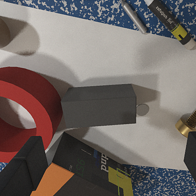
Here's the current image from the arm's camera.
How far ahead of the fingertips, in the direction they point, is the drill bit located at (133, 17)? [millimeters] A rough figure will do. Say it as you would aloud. one hundred five millimetres
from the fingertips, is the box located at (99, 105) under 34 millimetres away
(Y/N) N
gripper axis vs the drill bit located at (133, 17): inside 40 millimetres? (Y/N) N
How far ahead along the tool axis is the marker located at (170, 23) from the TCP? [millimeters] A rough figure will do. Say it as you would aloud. one hundred two millimetres
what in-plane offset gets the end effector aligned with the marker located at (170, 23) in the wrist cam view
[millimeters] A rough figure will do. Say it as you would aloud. right by sixty-three millimetres, up by eighty-seven millimetres
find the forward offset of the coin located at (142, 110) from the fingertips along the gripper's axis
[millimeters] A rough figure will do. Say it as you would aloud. one hundred seventeen millimetres
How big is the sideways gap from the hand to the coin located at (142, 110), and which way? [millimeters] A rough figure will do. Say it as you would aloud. right by forty-one millimetres
